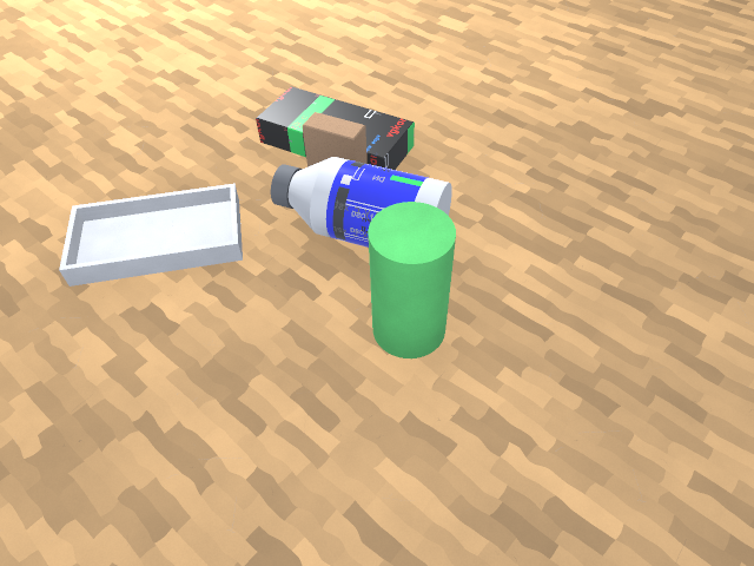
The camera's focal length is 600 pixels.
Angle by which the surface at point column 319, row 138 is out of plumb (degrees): 0°
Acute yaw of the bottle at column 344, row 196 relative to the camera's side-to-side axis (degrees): 21°
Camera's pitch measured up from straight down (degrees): 40°
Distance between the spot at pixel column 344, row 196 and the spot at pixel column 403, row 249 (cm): 10 cm
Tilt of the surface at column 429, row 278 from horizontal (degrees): 90°
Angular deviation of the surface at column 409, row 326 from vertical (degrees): 0°
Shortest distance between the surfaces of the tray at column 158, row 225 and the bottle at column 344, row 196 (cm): 3 cm
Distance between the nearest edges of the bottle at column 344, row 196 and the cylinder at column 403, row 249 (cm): 2 cm
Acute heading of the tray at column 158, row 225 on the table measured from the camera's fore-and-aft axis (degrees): 81°
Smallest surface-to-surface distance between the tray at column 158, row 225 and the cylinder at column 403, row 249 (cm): 11 cm
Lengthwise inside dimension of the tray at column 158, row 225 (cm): 11 cm
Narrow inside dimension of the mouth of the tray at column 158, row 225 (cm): 6 cm
